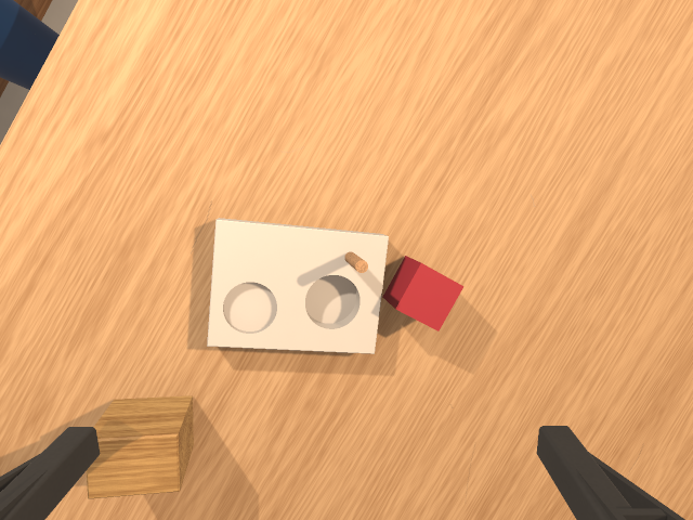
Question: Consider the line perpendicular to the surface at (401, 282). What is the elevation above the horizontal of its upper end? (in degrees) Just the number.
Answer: 0

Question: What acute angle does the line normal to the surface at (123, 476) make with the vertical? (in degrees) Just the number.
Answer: 0

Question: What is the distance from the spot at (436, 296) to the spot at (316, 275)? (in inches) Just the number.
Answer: 3

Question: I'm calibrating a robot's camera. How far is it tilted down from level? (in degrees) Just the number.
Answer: 77

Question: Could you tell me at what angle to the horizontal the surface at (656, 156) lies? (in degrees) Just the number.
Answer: 0

